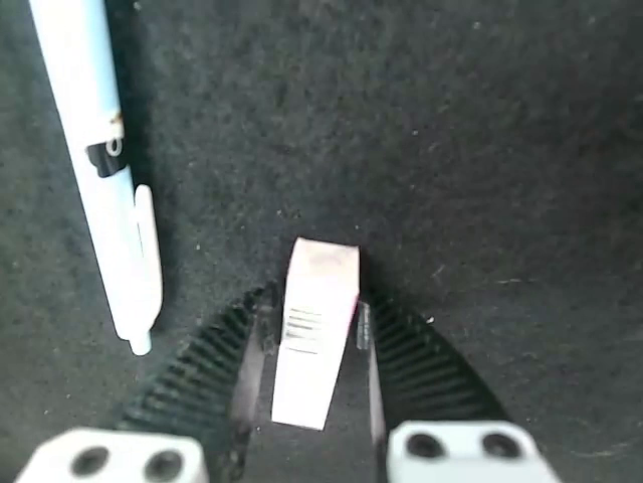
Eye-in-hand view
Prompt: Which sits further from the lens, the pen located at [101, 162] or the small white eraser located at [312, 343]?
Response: small white eraser

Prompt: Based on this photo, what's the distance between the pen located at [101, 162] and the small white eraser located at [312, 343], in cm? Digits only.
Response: 6.7

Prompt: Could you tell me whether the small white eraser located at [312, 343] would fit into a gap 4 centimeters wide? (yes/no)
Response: yes

